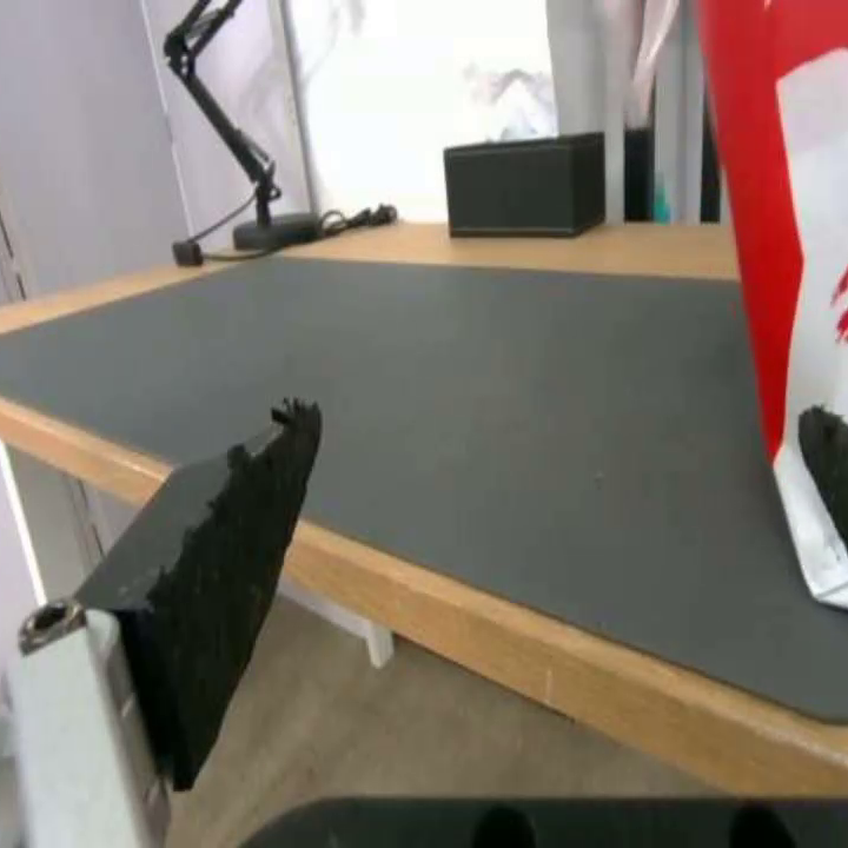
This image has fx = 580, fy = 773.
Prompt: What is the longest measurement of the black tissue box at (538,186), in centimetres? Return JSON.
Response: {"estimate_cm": 22.6}

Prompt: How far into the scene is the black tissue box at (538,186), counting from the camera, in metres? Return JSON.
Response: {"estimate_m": 0.773}

